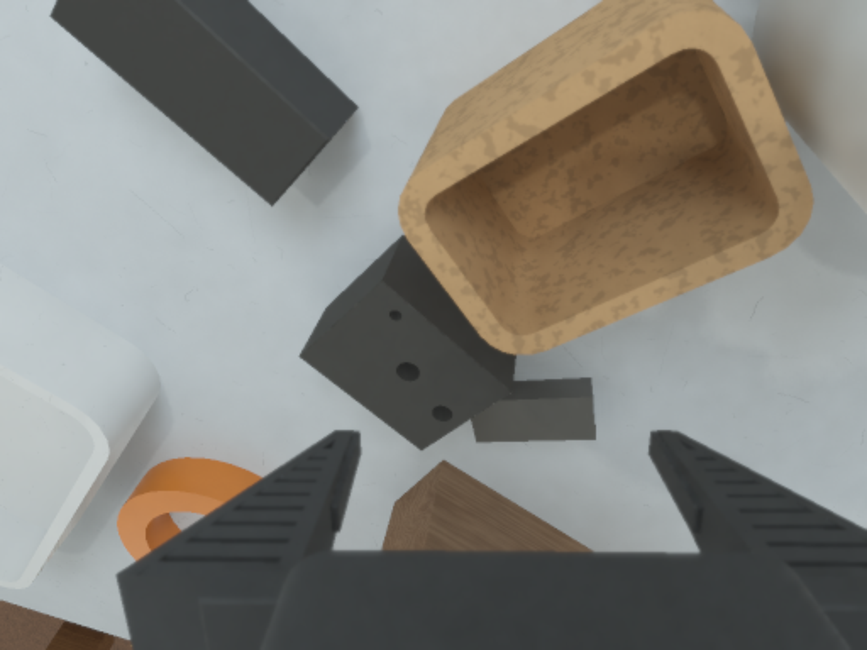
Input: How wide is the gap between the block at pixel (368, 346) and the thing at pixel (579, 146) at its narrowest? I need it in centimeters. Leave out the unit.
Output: 2.8
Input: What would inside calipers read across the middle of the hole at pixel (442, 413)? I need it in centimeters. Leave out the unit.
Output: 0.9
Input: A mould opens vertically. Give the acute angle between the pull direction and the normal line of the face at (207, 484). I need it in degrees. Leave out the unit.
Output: 90
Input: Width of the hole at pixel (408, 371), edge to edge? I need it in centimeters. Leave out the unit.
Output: 0.9
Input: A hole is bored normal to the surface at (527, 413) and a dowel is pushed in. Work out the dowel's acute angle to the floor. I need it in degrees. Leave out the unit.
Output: 90
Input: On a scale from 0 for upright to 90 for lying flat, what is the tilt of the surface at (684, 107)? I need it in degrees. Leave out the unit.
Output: 90
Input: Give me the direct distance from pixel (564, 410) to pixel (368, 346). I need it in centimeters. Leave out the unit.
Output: 9.2
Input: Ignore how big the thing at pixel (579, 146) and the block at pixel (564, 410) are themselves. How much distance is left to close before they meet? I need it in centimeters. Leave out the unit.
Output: 6.5
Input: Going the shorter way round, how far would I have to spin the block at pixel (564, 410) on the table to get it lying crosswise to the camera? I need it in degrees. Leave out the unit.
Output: 12
